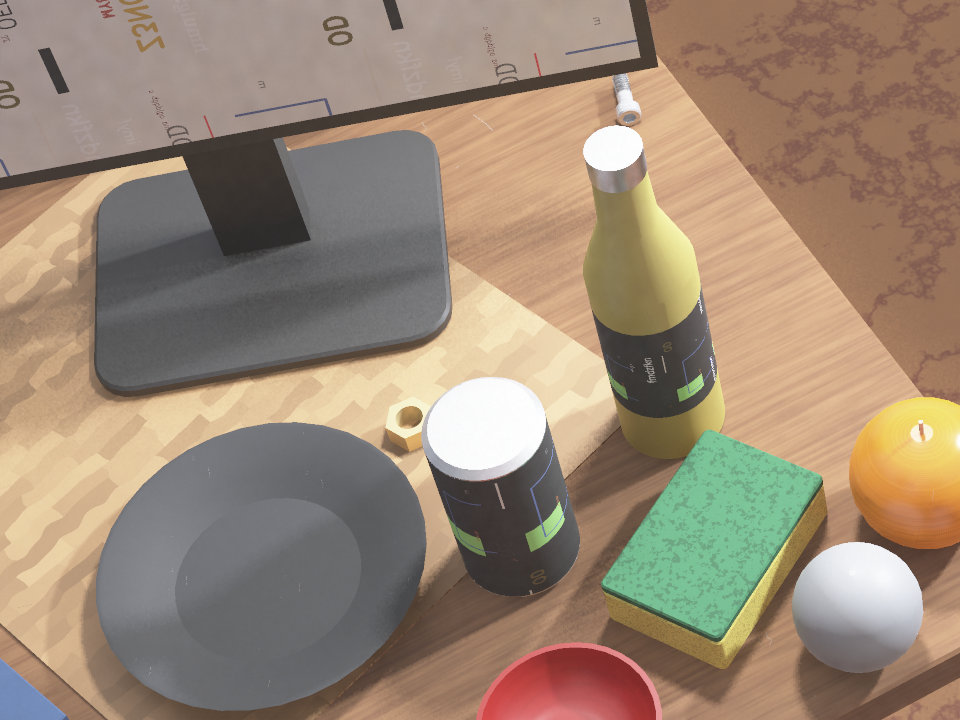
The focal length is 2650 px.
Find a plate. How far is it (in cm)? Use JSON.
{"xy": [261, 566], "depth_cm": 149.4}
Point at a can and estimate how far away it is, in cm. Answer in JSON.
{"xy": [501, 486], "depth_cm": 136.7}
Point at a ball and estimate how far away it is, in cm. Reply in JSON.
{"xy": [857, 607], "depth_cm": 134.0}
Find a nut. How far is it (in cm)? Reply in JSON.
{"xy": [402, 417], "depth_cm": 153.6}
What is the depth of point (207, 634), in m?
1.474
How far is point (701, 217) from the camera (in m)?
1.594
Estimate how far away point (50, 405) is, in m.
1.600
